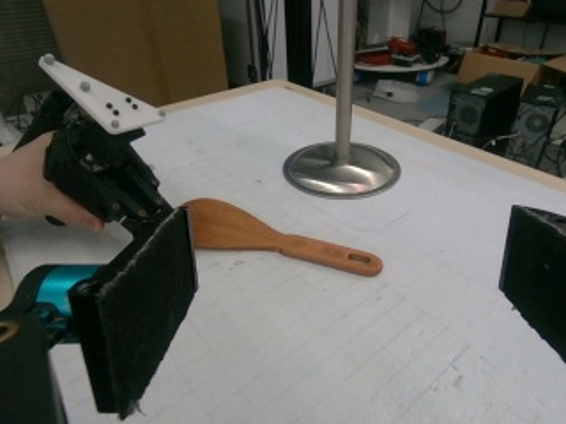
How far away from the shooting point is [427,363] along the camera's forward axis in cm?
25.2

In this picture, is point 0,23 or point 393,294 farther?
point 0,23

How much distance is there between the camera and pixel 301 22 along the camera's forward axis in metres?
1.53

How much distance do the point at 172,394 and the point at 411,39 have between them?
11.888ft

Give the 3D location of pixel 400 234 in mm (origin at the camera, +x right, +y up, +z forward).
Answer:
(115, -22, 369)

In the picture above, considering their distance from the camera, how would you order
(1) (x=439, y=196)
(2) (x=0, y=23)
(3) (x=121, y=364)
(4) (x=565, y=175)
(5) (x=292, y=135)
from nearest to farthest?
(3) (x=121, y=364), (1) (x=439, y=196), (5) (x=292, y=135), (4) (x=565, y=175), (2) (x=0, y=23)

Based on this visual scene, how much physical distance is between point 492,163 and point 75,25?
190.3 cm

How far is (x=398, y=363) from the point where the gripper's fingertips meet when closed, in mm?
182

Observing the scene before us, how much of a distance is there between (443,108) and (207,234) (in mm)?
2520

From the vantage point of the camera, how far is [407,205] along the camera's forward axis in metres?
0.41

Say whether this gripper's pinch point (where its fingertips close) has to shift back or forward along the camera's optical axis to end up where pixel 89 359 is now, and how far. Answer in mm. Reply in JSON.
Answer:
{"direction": "back", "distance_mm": 48}

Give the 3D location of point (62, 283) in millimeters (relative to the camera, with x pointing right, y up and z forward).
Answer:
(-40, -13, 71)

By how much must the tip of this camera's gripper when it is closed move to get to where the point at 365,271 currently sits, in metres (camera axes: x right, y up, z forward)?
(0.054, -0.042, 0.210)

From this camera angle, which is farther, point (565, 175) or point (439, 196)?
point (565, 175)

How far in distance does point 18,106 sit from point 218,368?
2606mm

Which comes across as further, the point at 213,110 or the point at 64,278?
the point at 213,110

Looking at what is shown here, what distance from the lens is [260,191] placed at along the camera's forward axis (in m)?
0.45

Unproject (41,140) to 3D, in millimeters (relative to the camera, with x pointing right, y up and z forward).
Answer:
(-202, 60, 334)

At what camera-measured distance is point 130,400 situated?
0.221 ft

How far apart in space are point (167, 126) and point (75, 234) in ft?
0.94

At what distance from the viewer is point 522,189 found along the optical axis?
16.55 inches

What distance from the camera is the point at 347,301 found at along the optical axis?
303 millimetres

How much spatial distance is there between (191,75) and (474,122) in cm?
144.2

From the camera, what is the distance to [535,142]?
5.117 feet

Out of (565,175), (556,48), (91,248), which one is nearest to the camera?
(91,248)

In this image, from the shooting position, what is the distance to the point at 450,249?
0.34 metres

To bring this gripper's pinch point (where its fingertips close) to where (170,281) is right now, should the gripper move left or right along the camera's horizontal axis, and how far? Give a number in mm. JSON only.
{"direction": "left", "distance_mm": 40}
